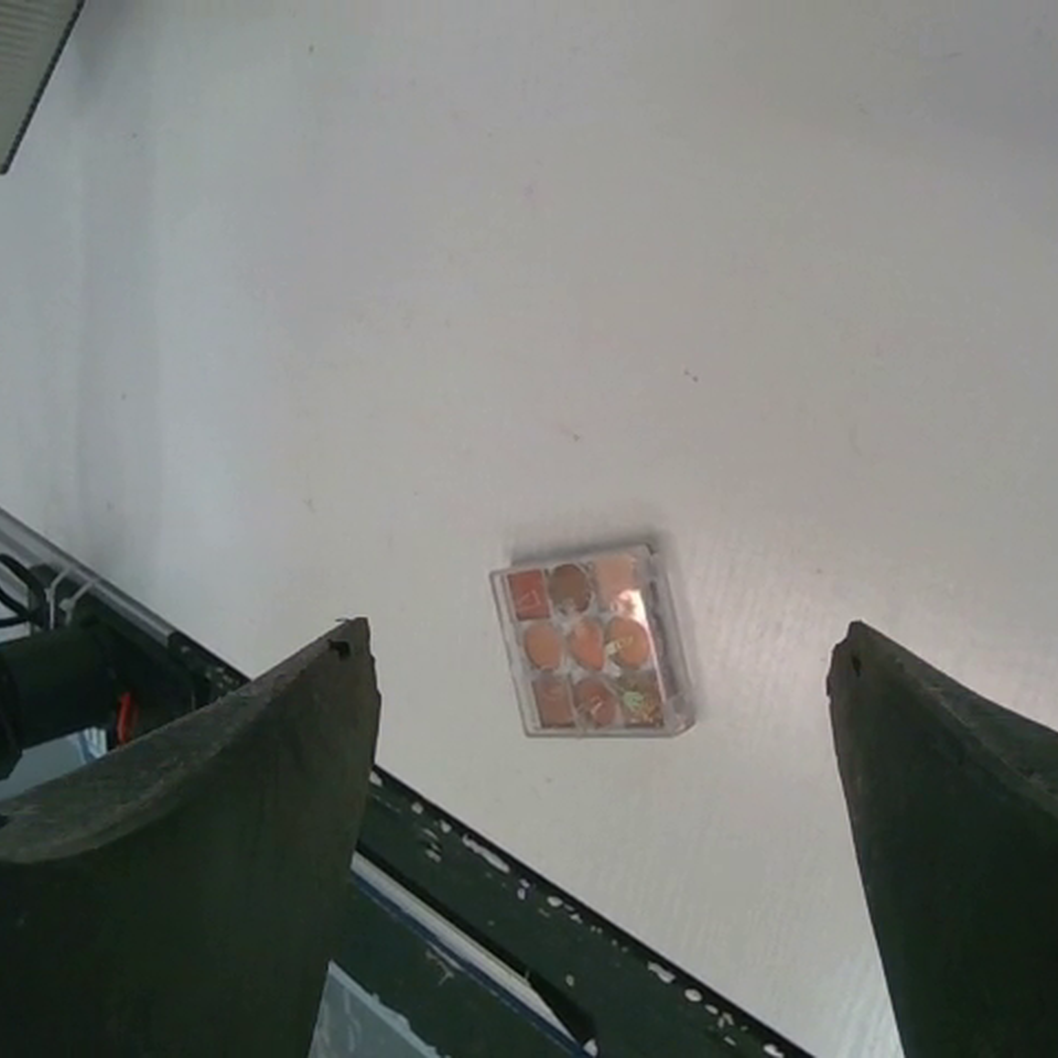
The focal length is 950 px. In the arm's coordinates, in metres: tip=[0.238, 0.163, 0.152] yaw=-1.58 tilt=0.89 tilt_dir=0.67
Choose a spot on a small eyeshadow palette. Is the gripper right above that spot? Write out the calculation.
Small eyeshadow palette: at (596, 662)
Going straight down, the gripper lands at: (930, 493)
Offset right in the image ≈ -0.111 m
Offset up in the image ≈ -0.073 m
Image right, in the arm's axes = (cos(yaw), sin(yaw)) = (cos(-1.58), sin(-1.58)) = (-0.009, -1.000)
Image up, in the arm's axes = (-sin(yaw), cos(yaw)) = (1.000, -0.009)
Move = offset right · image right + offset up · image up = -0.111 · (-0.009, -1.000) + (-0.073) · (1.000, -0.009) = (-0.072, 0.112) m
Goal = tip + move = (0.238, 0.163) + (-0.072, 0.112) = (0.166, 0.275) m
Distance to move = √((-0.072)² + 0.112²) = 0.133 m
Lined up (within 0.02 m)? 0.133 ≥ 0.02, so no
